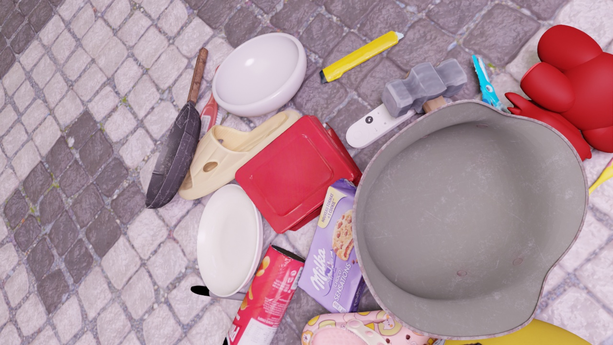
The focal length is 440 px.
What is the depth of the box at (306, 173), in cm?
68.3
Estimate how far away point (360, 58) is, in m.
0.738
